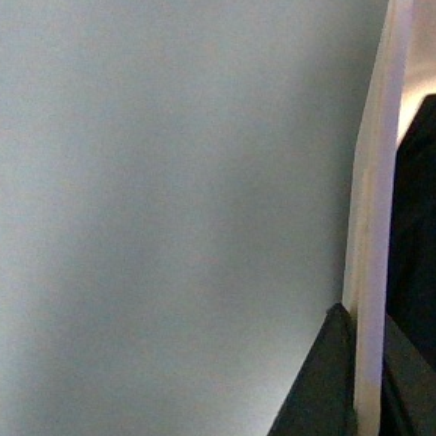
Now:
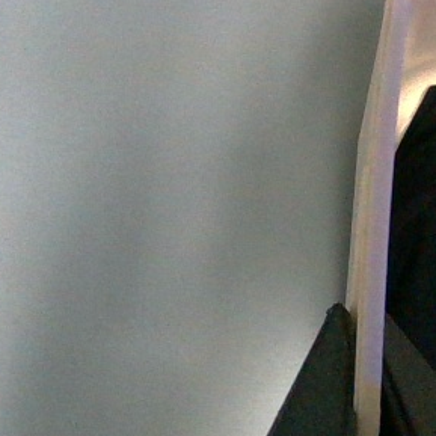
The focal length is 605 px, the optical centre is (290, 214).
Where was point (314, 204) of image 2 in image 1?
[310, 225]
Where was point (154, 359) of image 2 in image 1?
[159, 372]
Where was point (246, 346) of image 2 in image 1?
[247, 358]
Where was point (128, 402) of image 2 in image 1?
[134, 413]
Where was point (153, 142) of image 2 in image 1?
[159, 167]
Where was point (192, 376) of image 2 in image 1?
[195, 388]
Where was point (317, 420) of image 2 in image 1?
on the gripper
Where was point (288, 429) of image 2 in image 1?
on the gripper
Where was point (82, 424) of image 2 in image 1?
out of view
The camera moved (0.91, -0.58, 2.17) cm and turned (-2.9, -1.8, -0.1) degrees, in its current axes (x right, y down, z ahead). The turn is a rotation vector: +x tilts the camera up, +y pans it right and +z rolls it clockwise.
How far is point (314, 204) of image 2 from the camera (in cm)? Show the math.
In image 1: (310, 225)
Lens distortion: small
Corrected for the turn = (310, 225) rotated by (2.9, 1.8, 0.1) degrees = (329, 194)
Parallax in x = 329 - 314 = 15 px
Pixels from centre = 329 - 290 = 39 px
Depth = (focal length * move right - pixels from centre * move ahead) / parallax = (605 * 0.91 - 39 * 2.17) / 15 = (550.55 - 84.63) / 15 = 465.92 / 15 = 31.1 cm
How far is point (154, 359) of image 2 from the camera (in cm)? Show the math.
In image 1: (159, 372)
Lens distortion: small
Corrected for the turn = (159, 372) rotated by (2.9, 1.8, 0.1) degrees = (180, 339)
Parallax in x = 180 - 154 = 26 px
Pixels from centre = 180 - 290 = -110 px
Depth = (focal length * move right - pixels from centre * move ahead) / parallax = (605 * 0.91 - (-110) * 2.17) / 26 = (550.55 - (-238.7)) / 26 = 789.25 / 26 = 30.4 cm
